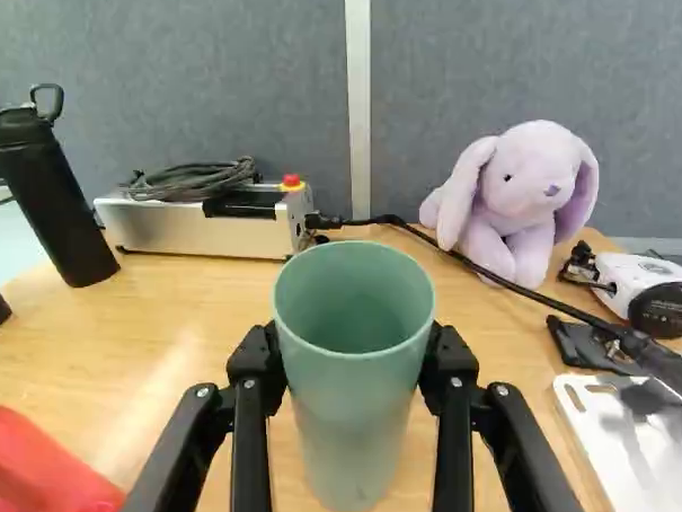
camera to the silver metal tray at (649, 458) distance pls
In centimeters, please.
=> 16.8 centimeters
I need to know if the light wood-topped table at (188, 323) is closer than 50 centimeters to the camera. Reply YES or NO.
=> YES
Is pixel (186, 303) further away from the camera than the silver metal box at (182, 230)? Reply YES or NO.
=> NO
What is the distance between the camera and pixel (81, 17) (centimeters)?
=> 48.9 centimeters
